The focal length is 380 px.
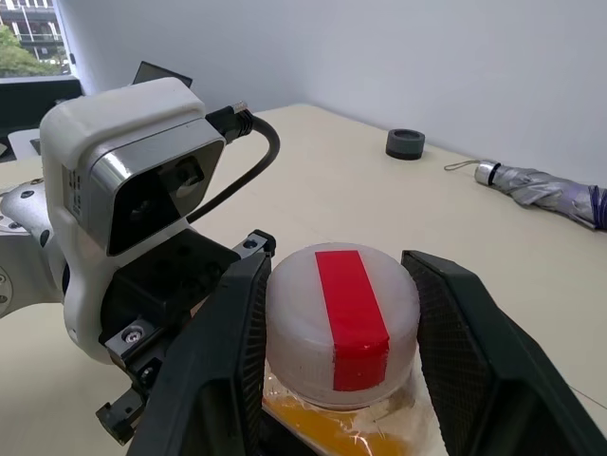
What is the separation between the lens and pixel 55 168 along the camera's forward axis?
11.4 centimetres

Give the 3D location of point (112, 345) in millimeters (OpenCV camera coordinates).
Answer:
(-65, 41, 131)

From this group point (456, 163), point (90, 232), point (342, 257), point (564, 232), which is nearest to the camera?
point (342, 257)

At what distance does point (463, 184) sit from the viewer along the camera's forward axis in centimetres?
56.6

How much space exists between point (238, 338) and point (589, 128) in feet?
2.137

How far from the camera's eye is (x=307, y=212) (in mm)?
484

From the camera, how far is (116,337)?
13.3 centimetres

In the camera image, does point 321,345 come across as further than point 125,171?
No

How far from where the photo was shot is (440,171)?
607mm

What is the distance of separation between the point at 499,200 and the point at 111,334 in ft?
1.732

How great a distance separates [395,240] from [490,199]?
0.197 metres

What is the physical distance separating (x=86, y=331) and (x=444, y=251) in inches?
14.42

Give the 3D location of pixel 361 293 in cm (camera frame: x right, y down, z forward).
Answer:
(1.5, 1.5, 8.7)

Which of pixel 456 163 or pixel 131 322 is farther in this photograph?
pixel 456 163

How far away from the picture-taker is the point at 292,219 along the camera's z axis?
46.9 cm

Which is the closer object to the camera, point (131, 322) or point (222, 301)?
point (222, 301)

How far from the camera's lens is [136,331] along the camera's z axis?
135 mm

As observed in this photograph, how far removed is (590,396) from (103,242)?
13.25 inches

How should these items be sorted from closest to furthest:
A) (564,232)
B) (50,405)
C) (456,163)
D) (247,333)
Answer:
1. (247,333)
2. (50,405)
3. (564,232)
4. (456,163)

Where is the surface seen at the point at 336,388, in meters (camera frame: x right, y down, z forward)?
(0.008, 0.036, 0.083)

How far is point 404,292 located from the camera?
8.8 cm

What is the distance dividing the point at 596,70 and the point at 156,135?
62.5 cm

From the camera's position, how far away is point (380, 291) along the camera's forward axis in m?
0.088
